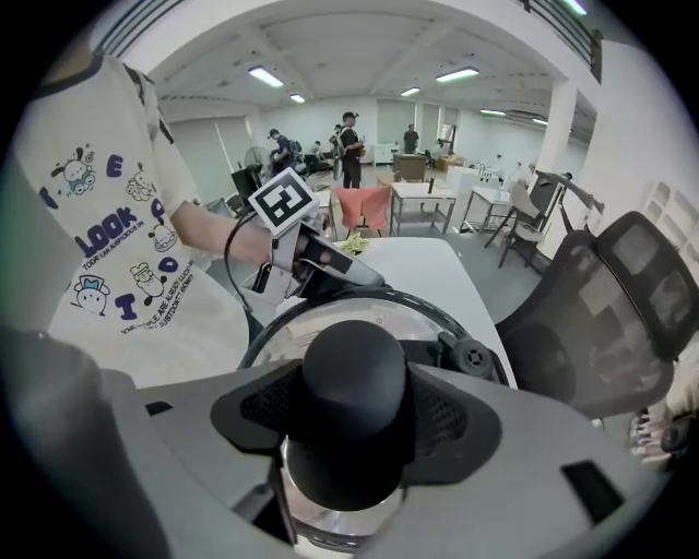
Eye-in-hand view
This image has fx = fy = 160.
Seen from the camera, the black knob at 356,382 lies at a depth of 0.07 m.
Out of the spot at 356,326 and the spot at 490,225, the one further from the camera is the spot at 490,225.
The image puts the spot at 310,251 at a depth of 0.17 m.
Between the black knob at 356,382 and the spot at 493,308, the distance is 1.70 m.
From the lens, the spot at 379,158 is about 5.00 m away.
The spot at 490,259 appears at a camera distance of 1.59 m.
When the spot at 493,308 and the spot at 211,262 are compared by distance to the camera, the closer is the spot at 493,308.
